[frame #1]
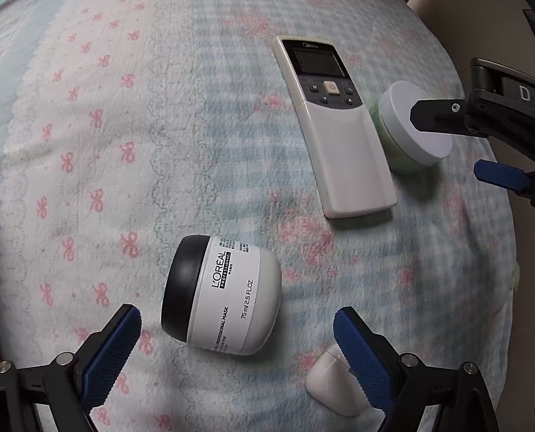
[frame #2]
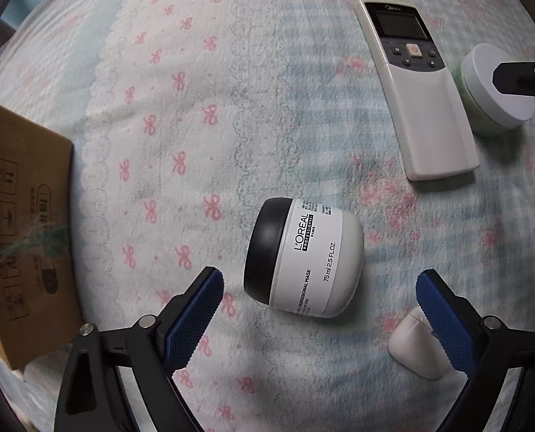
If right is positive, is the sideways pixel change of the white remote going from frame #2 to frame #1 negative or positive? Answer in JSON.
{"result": "negative"}
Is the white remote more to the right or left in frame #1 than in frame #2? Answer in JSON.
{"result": "left"}
